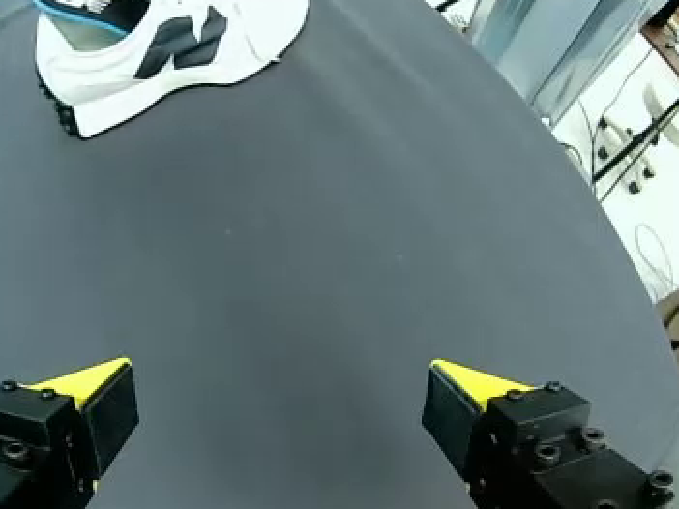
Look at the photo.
Q: Estimate how far from the lens the spot at pixel (612, 175) is. Give it in centimeters. Round it. Answer in a sentence.
A: The camera sees the spot at pixel (612, 175) at a depth of 150 cm.
Q: How much distance lies between the spot at pixel (209, 12) and the spot at pixel (573, 256), point to point (centimeters)? Round it. Answer in a sentence.
A: The straight-line distance between the spot at pixel (209, 12) and the spot at pixel (573, 256) is 43 cm.
Q: From the camera's viewpoint, is the spot at pixel (335, 95) closer in than the spot at pixel (209, 12)? Answer yes or no.
A: no
Q: Compare the depth of the spot at pixel (592, 374) and the spot at pixel (128, 477). Which is farther? Answer in a sentence.
A: Checking the spot at pixel (592, 374) against the spot at pixel (128, 477), the farther from the camera turns out to be the spot at pixel (592, 374).
